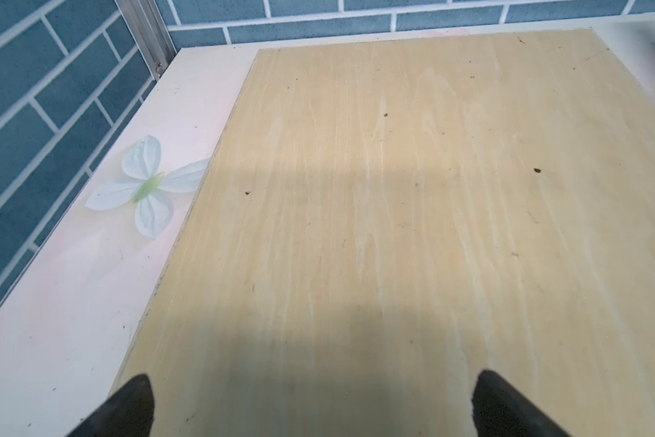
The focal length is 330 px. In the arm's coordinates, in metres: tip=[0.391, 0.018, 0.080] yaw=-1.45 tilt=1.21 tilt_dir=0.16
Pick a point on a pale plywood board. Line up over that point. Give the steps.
Pale plywood board: at (412, 207)
Where the gripper would land: (327, 417)
Gap right in the image ≈ 0.054 m
Gap up in the image ≈ 0.098 m
Image right, in the arm's axes = (cos(yaw), sin(yaw)) = (cos(-1.45), sin(-1.45)) = (0.121, -0.993)
Image up, in the arm's axes = (-sin(yaw), cos(yaw)) = (0.993, 0.121)
Move = gap right × image right + gap up × image up = 0.054 × (0.121, -0.993) + 0.098 × (0.993, 0.121) = (0.104, -0.042) m
New position = tip + move = (0.391, 0.018) + (0.104, -0.042) = (0.495, -0.024) m
Length of the move = √(0.104² + (-0.042)²) = 0.112 m
Already lined up (within 0.02 m)? 0.112 ≥ 0.02, so no
